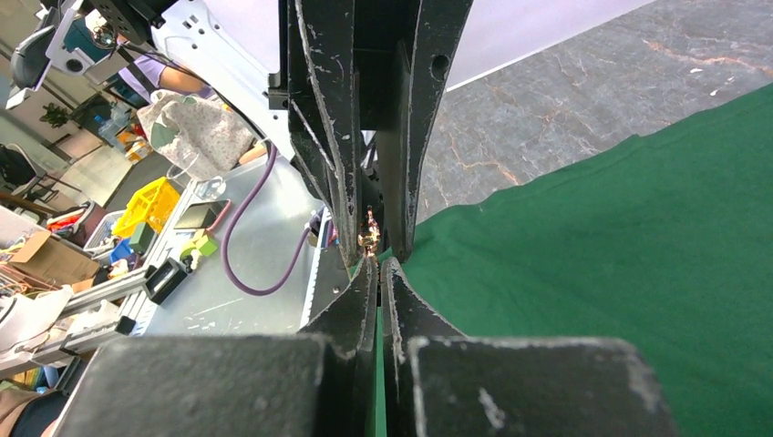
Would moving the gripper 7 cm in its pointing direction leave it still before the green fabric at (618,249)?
yes
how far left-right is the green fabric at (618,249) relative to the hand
right 21.5 cm
